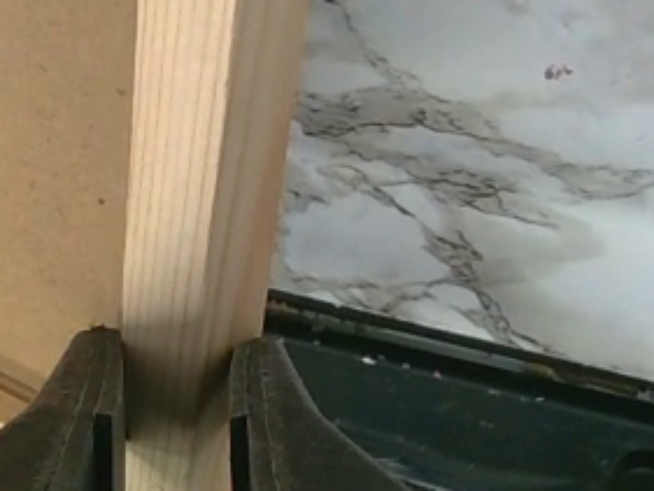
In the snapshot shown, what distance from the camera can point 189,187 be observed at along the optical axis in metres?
0.120

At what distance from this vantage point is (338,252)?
1.061ft

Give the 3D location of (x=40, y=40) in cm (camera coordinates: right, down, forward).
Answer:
(-4.5, -3.2, 13.9)

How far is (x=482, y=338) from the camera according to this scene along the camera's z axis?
1.073 ft

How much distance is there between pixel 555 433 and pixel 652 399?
4.0 cm

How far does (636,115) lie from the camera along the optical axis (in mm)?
259

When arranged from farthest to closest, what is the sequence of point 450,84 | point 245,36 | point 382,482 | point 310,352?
point 310,352 → point 450,84 → point 245,36 → point 382,482

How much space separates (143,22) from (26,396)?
8.5 cm

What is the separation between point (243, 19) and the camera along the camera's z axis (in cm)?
11.0

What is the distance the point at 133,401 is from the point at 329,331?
8.49 inches

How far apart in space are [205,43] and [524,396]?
0.259 meters

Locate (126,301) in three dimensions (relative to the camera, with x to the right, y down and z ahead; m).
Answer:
(-0.030, 0.008, 0.133)

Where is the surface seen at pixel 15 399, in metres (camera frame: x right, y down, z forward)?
(-0.059, 0.029, 0.167)

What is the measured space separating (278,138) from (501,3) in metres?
0.142

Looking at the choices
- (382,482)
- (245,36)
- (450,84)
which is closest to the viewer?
(382,482)

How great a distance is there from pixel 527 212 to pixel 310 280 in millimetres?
85

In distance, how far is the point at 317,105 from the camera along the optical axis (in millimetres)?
288

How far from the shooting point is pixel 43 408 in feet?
0.343

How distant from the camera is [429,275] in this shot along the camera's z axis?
31.7 centimetres

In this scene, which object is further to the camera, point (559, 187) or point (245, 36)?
point (559, 187)

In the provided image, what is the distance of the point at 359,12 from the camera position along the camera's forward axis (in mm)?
263

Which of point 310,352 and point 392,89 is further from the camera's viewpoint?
point 310,352

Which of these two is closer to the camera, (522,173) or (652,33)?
(652,33)
